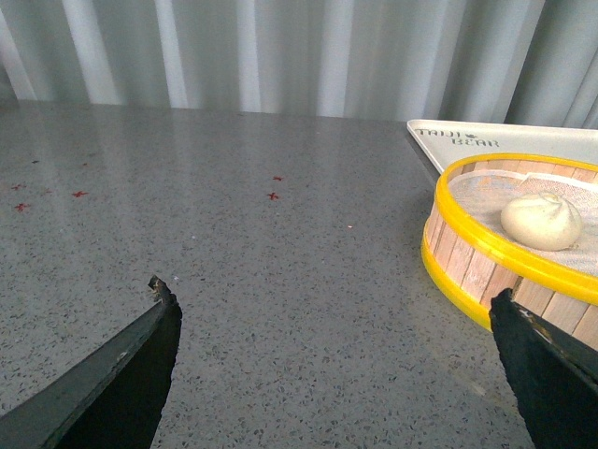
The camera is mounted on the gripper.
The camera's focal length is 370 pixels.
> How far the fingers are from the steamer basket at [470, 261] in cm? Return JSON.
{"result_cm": 19.1}
